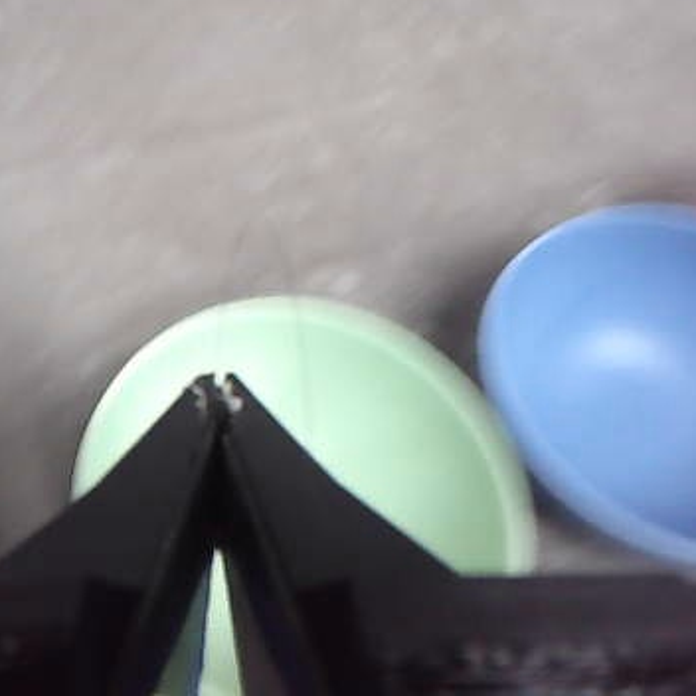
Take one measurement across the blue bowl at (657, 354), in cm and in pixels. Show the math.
Actual size ≈ 15.5 cm
Opposite edges: (657, 206), (657, 554)
Size in pixels = 554 − 206 = 348 px
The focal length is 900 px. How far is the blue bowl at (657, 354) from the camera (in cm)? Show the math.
Distance = focal length × actual size / size in pixels = 900 × 15.5 / 348 = 40.1 cm
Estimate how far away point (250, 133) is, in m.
0.54
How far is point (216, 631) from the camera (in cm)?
32.9
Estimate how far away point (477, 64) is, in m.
0.60
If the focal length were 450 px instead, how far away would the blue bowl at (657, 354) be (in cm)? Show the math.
Distance = focal length × actual size / size in pixels = 450 × 15.5 / 348 = 20.0 cm
